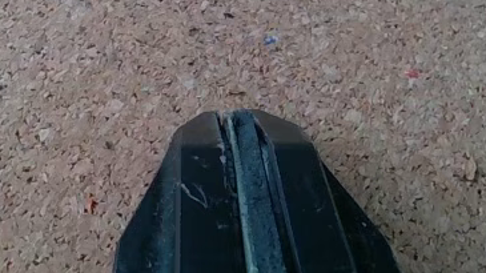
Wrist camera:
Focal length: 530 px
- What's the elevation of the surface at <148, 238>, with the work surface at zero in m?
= 0.03
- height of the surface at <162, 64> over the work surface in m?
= 0.00
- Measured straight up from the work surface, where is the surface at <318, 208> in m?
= 0.04
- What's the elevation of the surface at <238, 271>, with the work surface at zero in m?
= 0.04
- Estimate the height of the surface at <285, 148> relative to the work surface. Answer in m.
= 0.03
